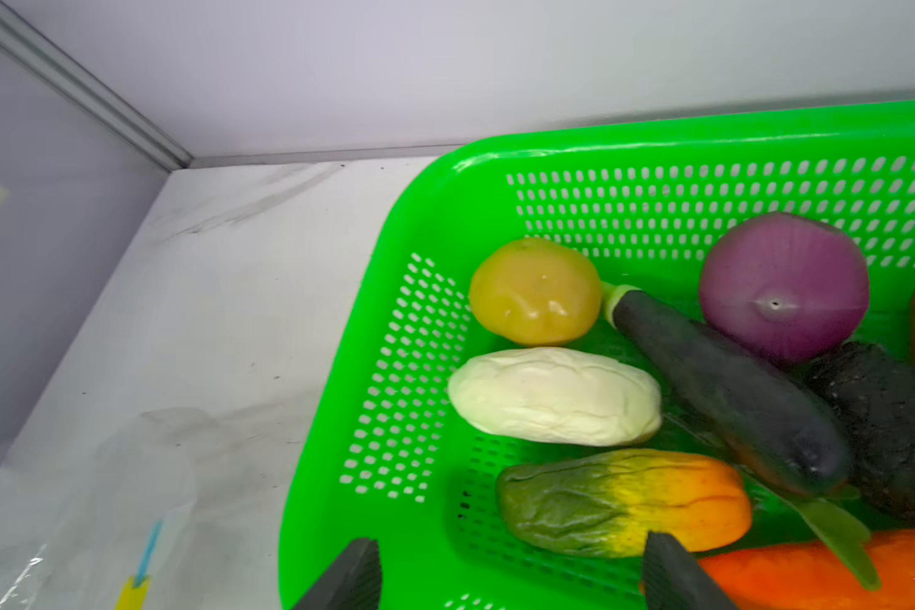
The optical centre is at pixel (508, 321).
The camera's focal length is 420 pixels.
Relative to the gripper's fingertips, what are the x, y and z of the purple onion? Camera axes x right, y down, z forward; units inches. (5.3, -2.6, 4.2)
